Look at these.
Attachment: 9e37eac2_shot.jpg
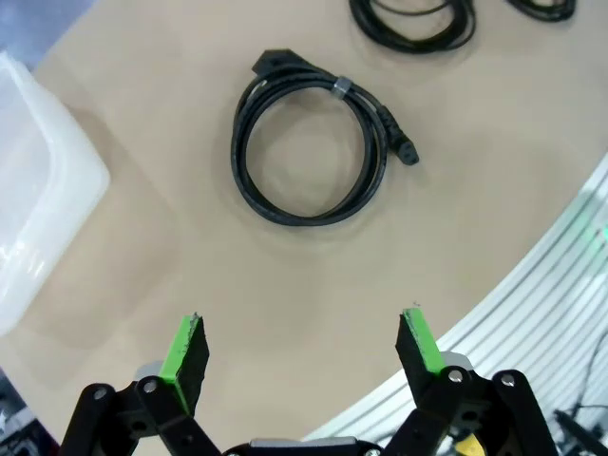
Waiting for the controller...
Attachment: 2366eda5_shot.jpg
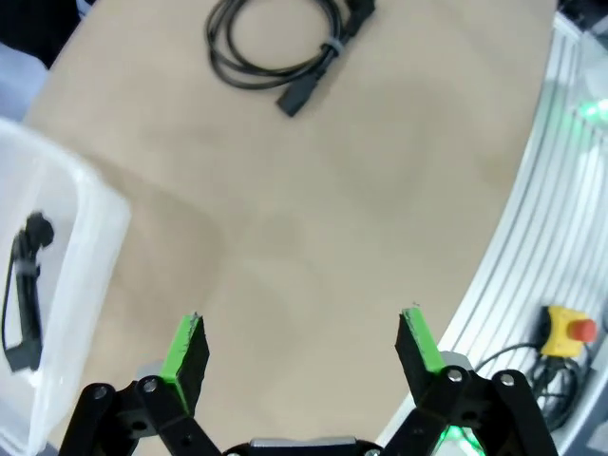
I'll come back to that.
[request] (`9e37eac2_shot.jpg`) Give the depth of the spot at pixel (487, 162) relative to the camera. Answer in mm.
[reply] ~324mm.
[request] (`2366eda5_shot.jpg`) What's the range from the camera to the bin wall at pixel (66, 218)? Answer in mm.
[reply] ~330mm.
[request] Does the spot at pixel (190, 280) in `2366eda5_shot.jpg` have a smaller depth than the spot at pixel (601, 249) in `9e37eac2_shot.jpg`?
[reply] Yes.
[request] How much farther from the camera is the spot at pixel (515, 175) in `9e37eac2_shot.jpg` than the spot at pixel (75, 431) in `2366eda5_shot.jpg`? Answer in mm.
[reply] 254mm.
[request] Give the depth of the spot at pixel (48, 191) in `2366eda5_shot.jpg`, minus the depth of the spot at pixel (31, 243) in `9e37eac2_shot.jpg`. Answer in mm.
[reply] 93mm.
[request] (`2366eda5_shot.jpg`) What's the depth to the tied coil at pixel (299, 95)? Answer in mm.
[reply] ~328mm.
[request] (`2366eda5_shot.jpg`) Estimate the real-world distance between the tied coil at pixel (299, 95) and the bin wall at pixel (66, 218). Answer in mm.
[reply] ~294mm.
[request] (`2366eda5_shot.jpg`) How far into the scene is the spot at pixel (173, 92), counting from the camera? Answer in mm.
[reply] ~343mm.
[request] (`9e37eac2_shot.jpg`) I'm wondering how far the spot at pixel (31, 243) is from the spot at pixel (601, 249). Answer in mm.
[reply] ~816mm.
